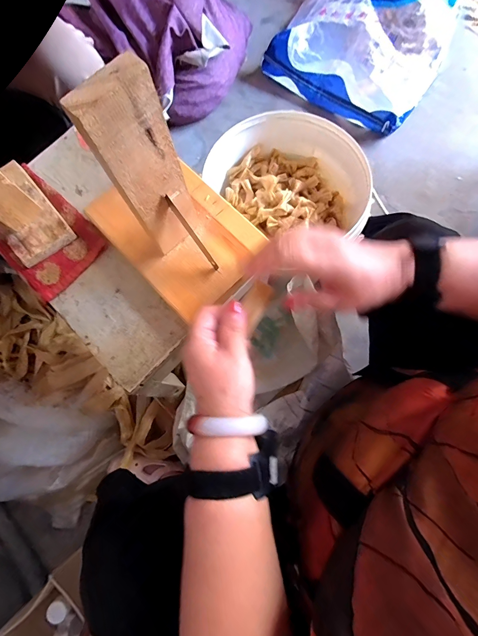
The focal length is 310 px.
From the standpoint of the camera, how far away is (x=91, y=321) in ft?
1.269

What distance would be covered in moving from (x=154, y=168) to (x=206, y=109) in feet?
2.857

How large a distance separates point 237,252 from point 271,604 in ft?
1.074

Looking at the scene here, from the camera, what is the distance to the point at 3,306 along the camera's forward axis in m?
0.755

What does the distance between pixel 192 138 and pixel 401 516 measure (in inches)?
43.44

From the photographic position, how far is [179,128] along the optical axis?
1004mm

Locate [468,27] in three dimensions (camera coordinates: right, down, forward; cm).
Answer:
(77.4, -98.2, 106.2)

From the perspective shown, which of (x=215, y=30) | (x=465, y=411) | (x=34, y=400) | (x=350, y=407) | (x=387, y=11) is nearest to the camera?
(x=465, y=411)

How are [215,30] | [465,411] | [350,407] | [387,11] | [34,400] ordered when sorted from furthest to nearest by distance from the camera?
[387,11], [215,30], [34,400], [350,407], [465,411]

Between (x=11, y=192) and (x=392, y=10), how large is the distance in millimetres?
1274

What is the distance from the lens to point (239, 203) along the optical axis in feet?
2.109

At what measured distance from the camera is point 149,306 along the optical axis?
39.1 centimetres

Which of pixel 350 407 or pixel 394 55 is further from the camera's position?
pixel 394 55

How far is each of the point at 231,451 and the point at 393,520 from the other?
12.3cm

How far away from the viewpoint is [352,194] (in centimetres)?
61.6

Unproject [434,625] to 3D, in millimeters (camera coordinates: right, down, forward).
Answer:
(98, 154, 158)

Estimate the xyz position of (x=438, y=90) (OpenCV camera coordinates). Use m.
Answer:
(0.632, -0.722, 0.999)

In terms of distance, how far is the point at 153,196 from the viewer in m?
0.292

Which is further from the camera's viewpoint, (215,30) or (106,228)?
(215,30)

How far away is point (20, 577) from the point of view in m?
0.708

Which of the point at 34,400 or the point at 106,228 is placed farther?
the point at 34,400

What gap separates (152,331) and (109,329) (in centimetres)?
5.2

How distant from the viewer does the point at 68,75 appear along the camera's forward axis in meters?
0.535
